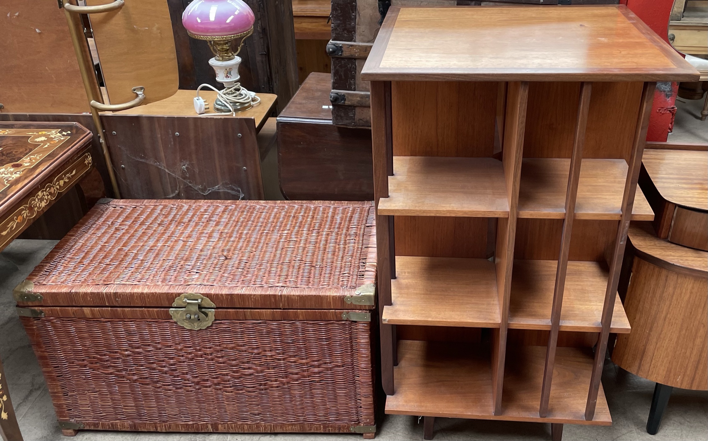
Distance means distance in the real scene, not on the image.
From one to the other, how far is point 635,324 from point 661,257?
23cm

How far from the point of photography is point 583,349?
5.97 feet

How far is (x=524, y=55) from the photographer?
4.15ft

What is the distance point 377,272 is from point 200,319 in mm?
523

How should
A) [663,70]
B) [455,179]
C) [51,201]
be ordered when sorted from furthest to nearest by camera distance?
[51,201] → [455,179] → [663,70]

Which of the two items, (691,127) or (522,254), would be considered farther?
(691,127)

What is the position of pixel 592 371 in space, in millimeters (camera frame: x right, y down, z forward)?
(632, 401, 1537)

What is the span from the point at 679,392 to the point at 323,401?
1.20 meters

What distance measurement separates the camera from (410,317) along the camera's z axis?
1502 mm

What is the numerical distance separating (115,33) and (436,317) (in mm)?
1472

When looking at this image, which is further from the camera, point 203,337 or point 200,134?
point 200,134

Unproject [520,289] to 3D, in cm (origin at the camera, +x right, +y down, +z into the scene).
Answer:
(45, 19, 158)

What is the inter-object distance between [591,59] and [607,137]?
0.40m

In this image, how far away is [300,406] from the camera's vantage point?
180 cm

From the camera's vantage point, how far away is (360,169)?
6.93 feet

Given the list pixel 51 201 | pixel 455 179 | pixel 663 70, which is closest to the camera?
pixel 663 70

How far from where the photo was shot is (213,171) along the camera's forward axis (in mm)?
2229

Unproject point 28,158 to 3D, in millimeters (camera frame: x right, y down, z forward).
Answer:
(-1061, -203, 1887)

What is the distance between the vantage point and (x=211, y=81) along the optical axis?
9.73 ft

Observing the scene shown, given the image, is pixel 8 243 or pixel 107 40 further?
pixel 107 40

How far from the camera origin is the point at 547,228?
1684mm

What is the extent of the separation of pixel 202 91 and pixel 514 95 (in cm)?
156

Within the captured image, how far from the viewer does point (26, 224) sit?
1.75 metres
